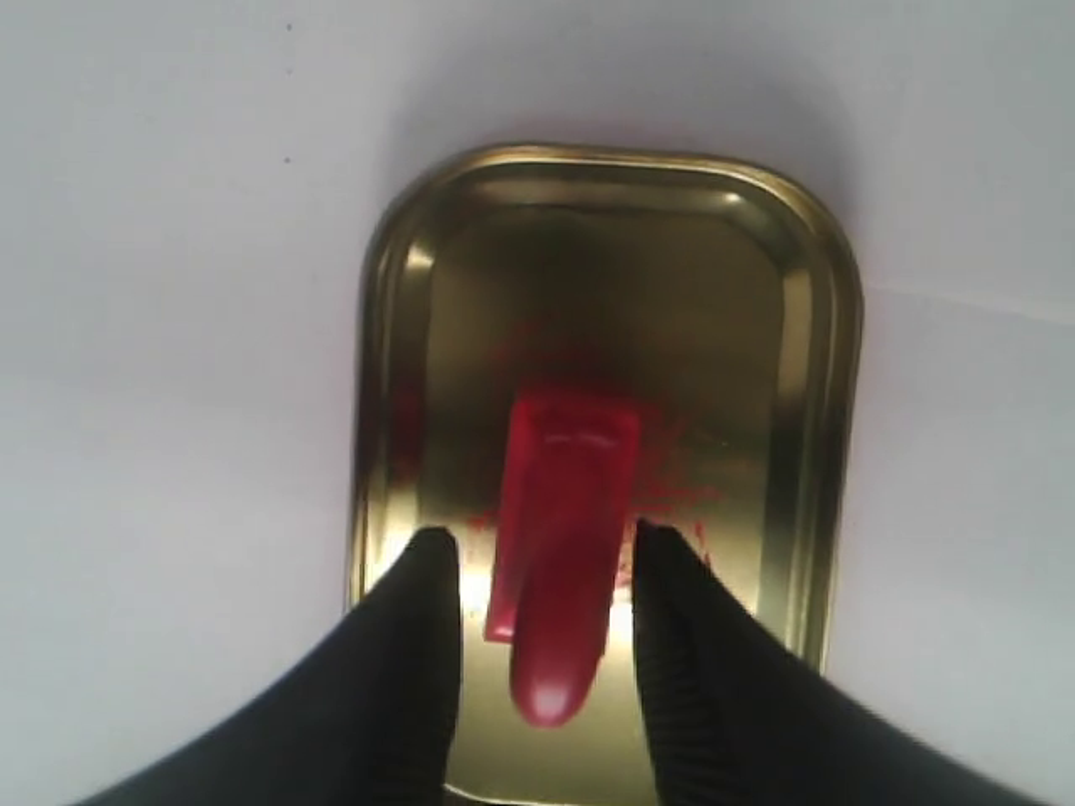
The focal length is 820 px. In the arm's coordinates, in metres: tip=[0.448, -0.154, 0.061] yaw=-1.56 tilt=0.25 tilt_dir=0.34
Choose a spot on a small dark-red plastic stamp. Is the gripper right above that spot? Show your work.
Small dark-red plastic stamp: at (565, 504)
Where the gripper would land: (546, 585)
Offset right in the image: about 0.003 m
Offset up in the image: about 0.009 m
Image right, in the arm's axes = (cos(yaw), sin(yaw)) = (cos(-1.56), sin(-1.56)) = (0.011, -1.000)
Image up, in the arm's axes = (-sin(yaw), cos(yaw)) = (1.000, 0.011)
Move = offset right * image right + offset up * image up = 0.003 * (0.011, -1.000) + 0.009 * (1.000, 0.011) = (0.009, -0.003) m
New position = tip + move = (0.448, -0.154) + (0.009, -0.003) = (0.457, -0.157) m
Length of the move = sqrt(0.009^2 + (-0.003)^2) = 0.009 m
Lined up (within 0.02 m)? 0.009 < 0.02, so yes
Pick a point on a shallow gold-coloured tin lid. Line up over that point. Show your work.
Shallow gold-coloured tin lid: at (830, 334)
Where the gripper would land: (546, 585)
Offset right in the image: about 0.049 m
Offset up in the image: about 0.033 m
Image right, in the arm's axes = (cos(yaw), sin(yaw)) = (cos(-1.56), sin(-1.56)) = (0.011, -1.000)
Image up, in the arm's axes = (-sin(yaw), cos(yaw)) = (1.000, 0.011)
Move = offset right * image right + offset up * image up = 0.049 * (0.011, -1.000) + 0.033 * (1.000, 0.011) = (0.034, -0.049) m
New position = tip + move = (0.448, -0.154) + (0.034, -0.049) = (0.482, -0.203) m
Length of the move = sqrt(0.034^2 + (-0.049)^2) = 0.060 m
Lined up already (within 0.02 m)? 0.060 >= 0.02, so no
